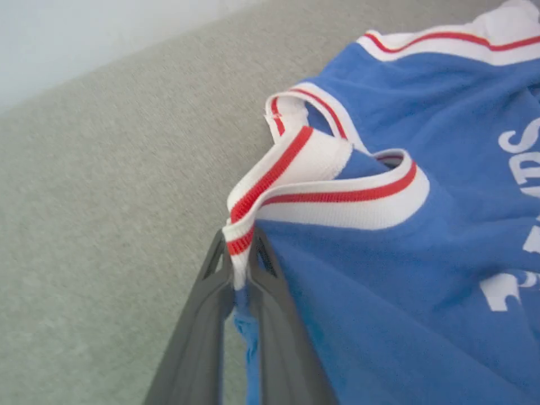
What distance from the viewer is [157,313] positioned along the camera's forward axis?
0.454 feet

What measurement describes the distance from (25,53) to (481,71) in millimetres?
429

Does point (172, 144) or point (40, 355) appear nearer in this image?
point (40, 355)

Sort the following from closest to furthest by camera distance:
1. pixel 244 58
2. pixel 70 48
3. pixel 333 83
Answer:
pixel 333 83 → pixel 244 58 → pixel 70 48

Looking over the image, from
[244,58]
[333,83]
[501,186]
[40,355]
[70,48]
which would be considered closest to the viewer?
[40,355]

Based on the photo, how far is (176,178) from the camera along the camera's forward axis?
0.573 feet

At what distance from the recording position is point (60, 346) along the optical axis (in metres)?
0.13

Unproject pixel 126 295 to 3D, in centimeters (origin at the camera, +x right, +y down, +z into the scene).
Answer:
(-7.6, 4.9, 14.2)

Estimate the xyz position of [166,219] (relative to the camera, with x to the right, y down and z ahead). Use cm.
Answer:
(-6.2, 1.0, 16.2)

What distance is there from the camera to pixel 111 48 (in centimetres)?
32.5

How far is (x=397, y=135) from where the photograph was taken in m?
0.18

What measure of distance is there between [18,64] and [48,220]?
0.25m

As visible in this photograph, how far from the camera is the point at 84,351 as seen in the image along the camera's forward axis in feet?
0.42

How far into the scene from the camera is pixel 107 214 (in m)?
0.16

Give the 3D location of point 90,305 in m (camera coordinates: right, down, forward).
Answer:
(-0.094, 0.054, 0.139)

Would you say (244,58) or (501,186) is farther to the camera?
(244,58)

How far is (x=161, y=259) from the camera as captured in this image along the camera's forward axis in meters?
0.15

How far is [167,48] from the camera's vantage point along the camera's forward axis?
249 millimetres

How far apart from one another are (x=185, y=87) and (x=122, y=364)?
0.637ft

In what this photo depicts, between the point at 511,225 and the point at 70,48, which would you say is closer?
the point at 511,225

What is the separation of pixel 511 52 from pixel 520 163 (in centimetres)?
9.2

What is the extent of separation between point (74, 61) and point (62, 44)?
24 mm

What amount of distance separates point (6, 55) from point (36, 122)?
5.85 inches
